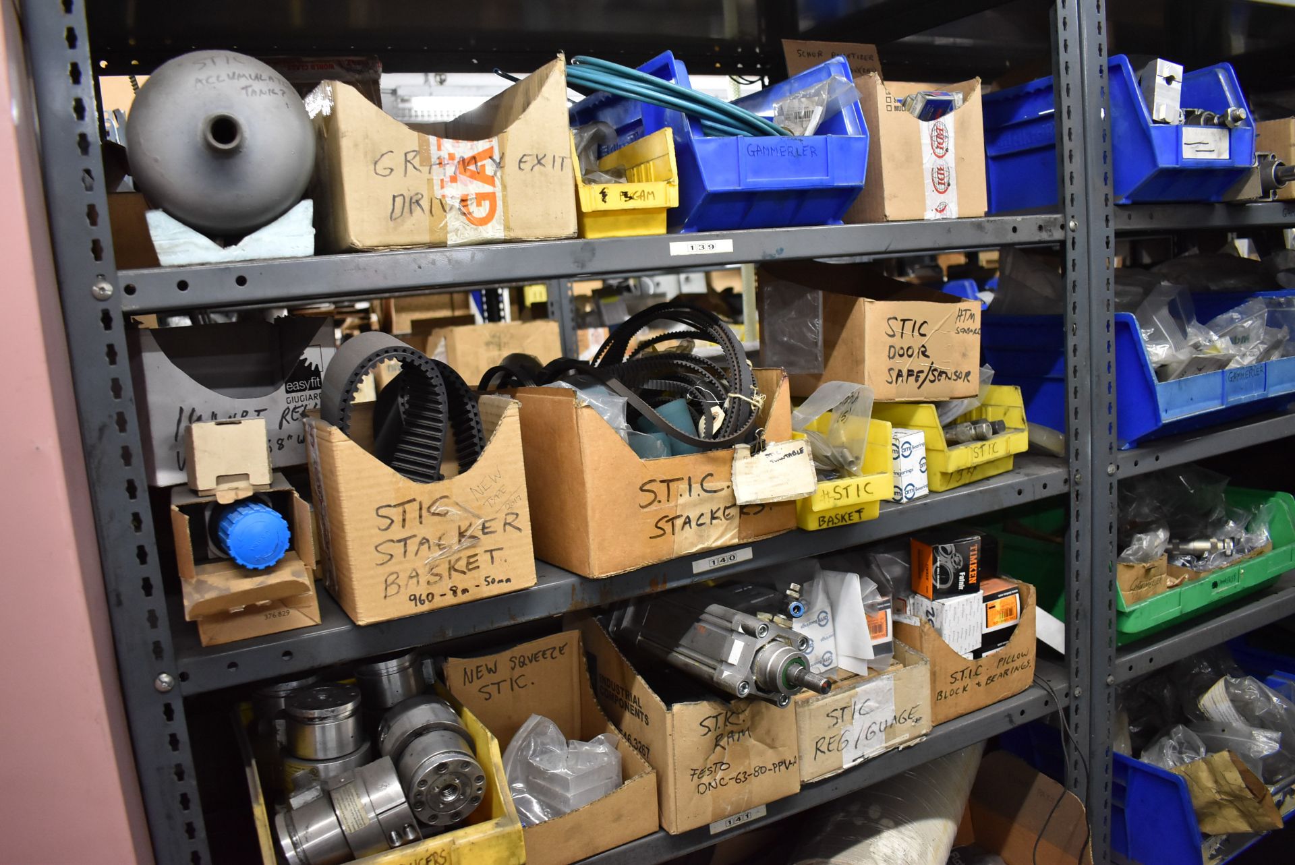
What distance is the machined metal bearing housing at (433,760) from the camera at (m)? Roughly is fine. Around 0.90 metres
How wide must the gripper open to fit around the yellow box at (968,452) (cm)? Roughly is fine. Around 11 centimetres
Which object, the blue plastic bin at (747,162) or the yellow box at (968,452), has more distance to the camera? The yellow box
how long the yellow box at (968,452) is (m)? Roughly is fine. Around 0.17 metres
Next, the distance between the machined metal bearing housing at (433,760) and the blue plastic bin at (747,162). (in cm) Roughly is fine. Around 59 centimetres
